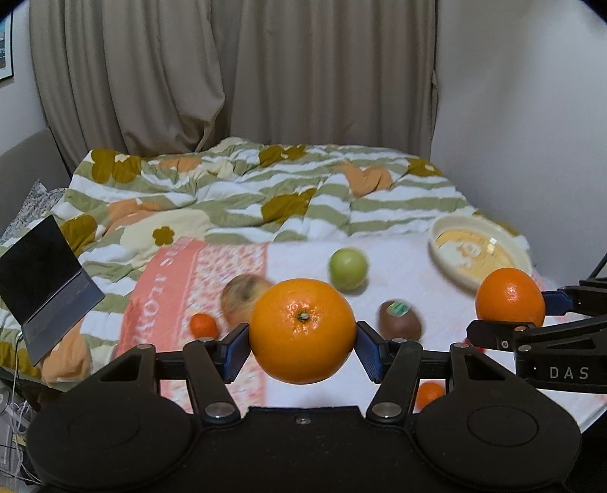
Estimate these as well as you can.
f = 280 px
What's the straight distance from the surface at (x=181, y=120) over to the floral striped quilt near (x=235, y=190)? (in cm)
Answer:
64.0 centimeters
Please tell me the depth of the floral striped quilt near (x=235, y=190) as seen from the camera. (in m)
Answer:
0.917 meters
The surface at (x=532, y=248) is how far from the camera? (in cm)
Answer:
78.0 centimeters
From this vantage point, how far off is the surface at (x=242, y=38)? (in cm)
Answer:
98.1 centimeters
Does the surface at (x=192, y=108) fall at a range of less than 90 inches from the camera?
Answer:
yes
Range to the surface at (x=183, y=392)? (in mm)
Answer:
266 millimeters
